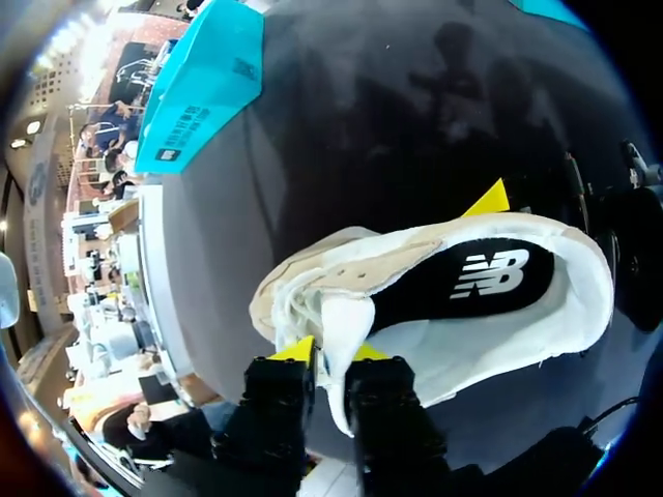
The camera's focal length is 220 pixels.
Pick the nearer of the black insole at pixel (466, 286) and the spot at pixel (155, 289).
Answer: the black insole at pixel (466, 286)
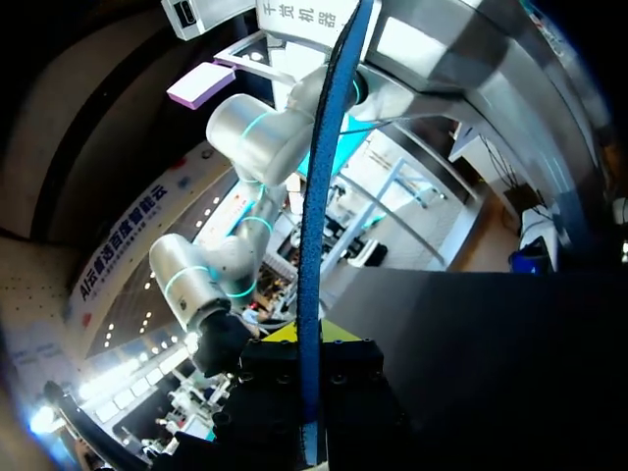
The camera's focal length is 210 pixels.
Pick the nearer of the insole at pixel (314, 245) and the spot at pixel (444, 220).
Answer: the insole at pixel (314, 245)
